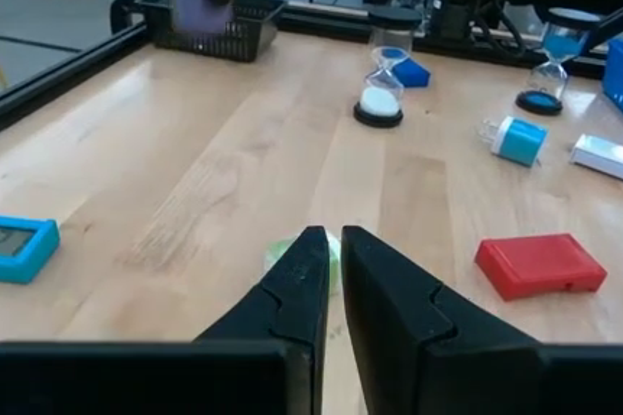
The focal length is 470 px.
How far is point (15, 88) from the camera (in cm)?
39.2
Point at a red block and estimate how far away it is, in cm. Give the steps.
Position in the image: (532, 265)
Opposite edges: (484, 270), (596, 262)
Size in the image = sqrt((596 - 484)**2 + (270 - 262)**2) = 112 px
Real size ~ 6.5 cm
Distance = focal length * real size / size in the image = 470 * 6.5 / 112 = 27.3 cm
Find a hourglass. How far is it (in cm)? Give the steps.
Position in the image: (570, 23)
Opposite edges: (539, 113), (574, 10)
Size in the image = sqrt((574 - 539)**2 + (113 - 10)**2) = 109 px
Real size ~ 10.3 cm
Distance = focal length * real size / size in the image = 470 * 10.3 / 109 = 44.4 cm
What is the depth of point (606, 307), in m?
0.260
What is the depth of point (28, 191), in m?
0.308
